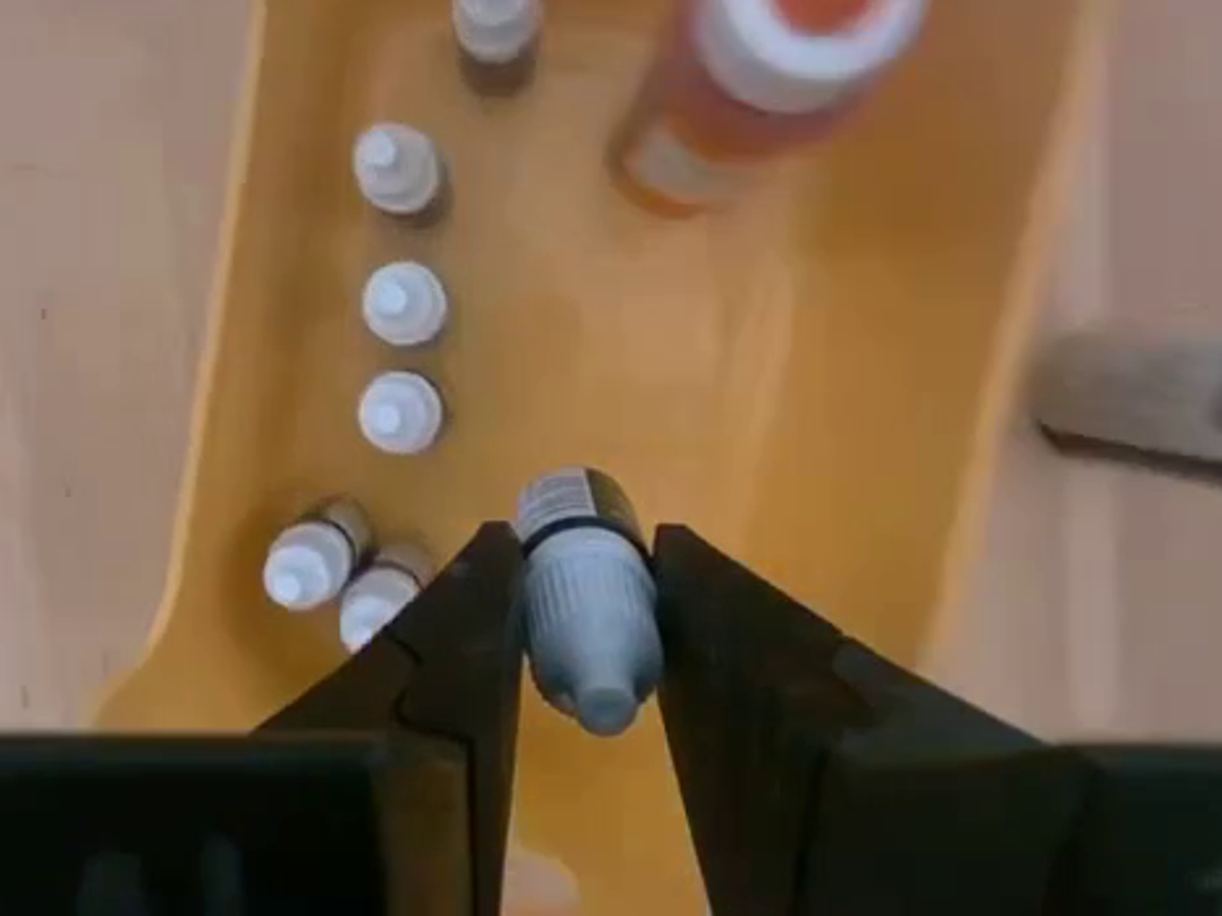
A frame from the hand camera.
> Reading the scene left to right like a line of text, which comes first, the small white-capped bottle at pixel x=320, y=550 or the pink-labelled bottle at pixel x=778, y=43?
The small white-capped bottle.
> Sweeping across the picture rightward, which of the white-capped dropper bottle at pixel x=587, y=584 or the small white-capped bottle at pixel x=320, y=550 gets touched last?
The white-capped dropper bottle.
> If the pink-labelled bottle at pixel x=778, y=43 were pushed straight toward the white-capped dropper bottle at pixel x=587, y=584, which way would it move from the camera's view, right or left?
Left.
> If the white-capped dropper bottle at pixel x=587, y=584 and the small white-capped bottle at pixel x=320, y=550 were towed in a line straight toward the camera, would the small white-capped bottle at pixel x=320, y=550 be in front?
No.
